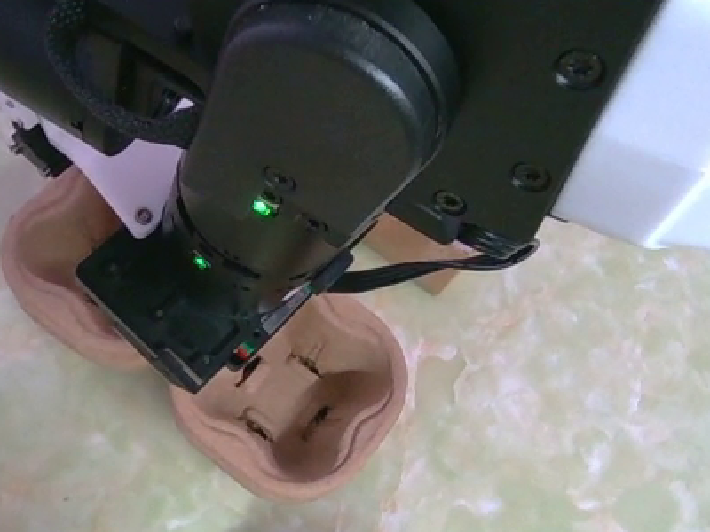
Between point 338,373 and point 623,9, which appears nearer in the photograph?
point 623,9

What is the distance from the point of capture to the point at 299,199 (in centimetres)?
11.5

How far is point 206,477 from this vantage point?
374 mm

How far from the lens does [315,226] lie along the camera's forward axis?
0.122 metres

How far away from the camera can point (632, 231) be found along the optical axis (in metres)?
0.114

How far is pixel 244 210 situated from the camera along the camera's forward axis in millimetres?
128

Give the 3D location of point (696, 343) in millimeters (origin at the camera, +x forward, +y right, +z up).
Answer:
(481, 225, -52)

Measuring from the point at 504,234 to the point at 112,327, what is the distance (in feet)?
0.831

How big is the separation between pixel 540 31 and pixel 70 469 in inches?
13.86

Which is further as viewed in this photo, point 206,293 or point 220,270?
point 206,293

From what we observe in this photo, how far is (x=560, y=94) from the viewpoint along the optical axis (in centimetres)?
9.6

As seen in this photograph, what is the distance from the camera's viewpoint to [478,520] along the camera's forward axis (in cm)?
39.8

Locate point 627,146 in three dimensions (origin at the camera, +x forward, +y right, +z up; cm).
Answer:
(10.0, 3.7, 1.6)

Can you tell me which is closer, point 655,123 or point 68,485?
point 655,123

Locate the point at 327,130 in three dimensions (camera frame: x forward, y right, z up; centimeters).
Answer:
(9.9, -0.4, 1.9)

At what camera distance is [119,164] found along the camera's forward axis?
0.791ft

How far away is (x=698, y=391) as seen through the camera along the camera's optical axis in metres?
0.466

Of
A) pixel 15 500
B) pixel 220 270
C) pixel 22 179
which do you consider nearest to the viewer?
pixel 220 270

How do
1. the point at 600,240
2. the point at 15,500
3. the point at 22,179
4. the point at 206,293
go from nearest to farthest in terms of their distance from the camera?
the point at 206,293, the point at 15,500, the point at 22,179, the point at 600,240

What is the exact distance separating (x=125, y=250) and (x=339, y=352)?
0.505 feet

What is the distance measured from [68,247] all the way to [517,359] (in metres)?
0.277

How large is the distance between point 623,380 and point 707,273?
0.362 ft

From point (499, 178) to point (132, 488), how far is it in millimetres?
317
